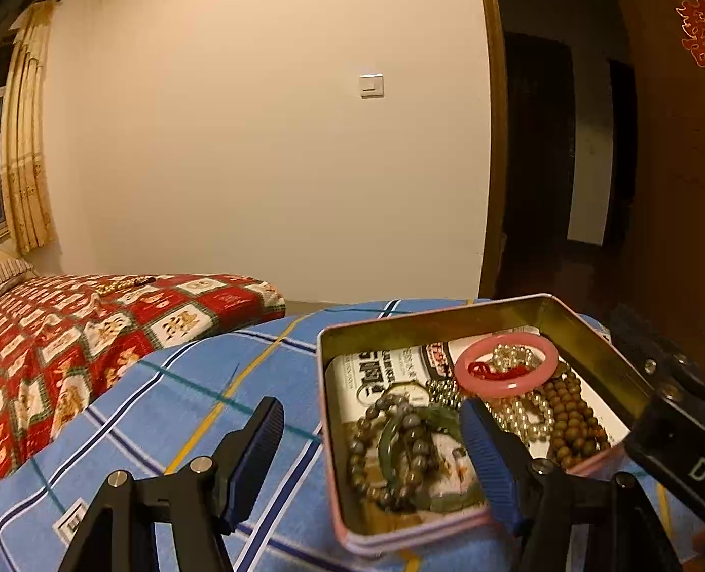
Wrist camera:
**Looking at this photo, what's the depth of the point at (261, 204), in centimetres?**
130.4 centimetres

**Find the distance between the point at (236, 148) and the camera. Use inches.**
48.0 inches

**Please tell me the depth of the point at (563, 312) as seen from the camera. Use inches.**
8.3 inches

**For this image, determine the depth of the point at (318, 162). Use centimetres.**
117.8 centimetres

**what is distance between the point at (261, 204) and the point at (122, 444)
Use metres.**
1.257 metres

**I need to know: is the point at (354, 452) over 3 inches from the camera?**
Yes

